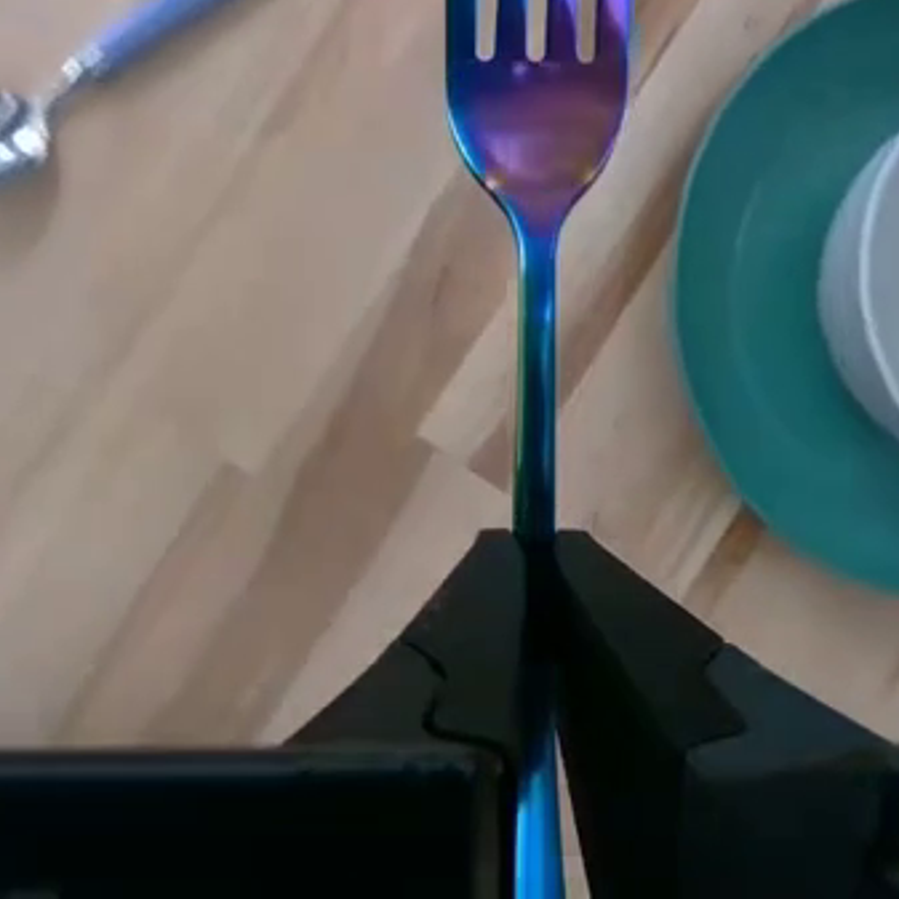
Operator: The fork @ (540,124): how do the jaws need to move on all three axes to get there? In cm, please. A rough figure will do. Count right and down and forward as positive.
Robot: (+0, -5, +2)
